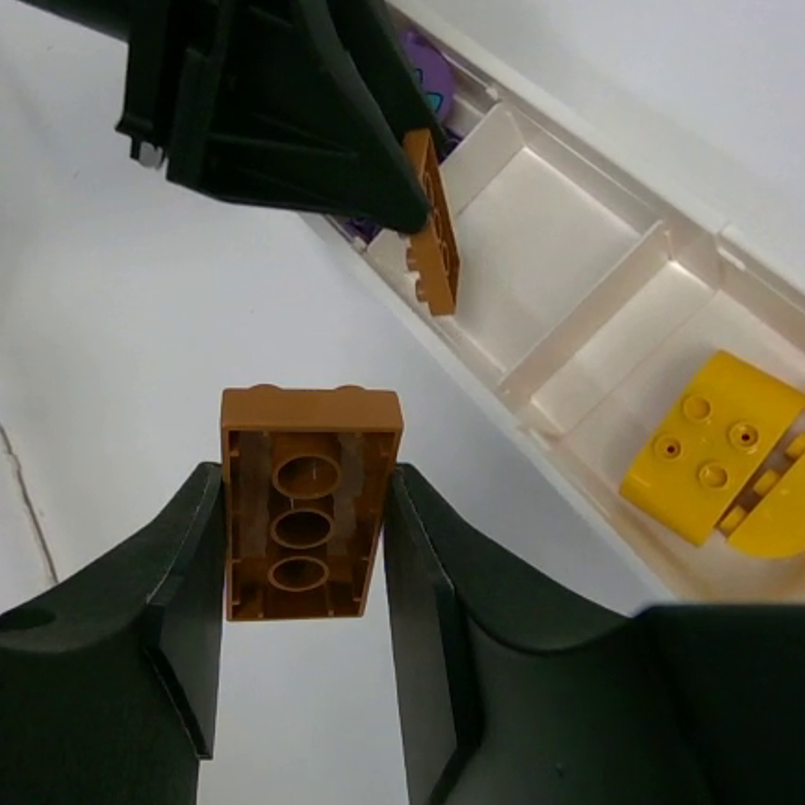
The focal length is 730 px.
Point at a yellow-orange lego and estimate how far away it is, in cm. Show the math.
Pixel: (735, 410)
Edge pixels: (657, 519), (763, 374)
Span in pixels = √((763 - 657)² + (519 - 374)²) = 180 px
Physical span ≈ 5.9 cm
Distance from the camera = focal length × physical span / span in pixels = 730 × 5.9 / 180 = 23.9 cm
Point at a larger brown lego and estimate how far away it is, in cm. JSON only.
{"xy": [310, 457], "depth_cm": 13.2}
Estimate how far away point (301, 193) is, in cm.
24.2
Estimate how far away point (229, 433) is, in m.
0.126
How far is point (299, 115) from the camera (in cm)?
22.0
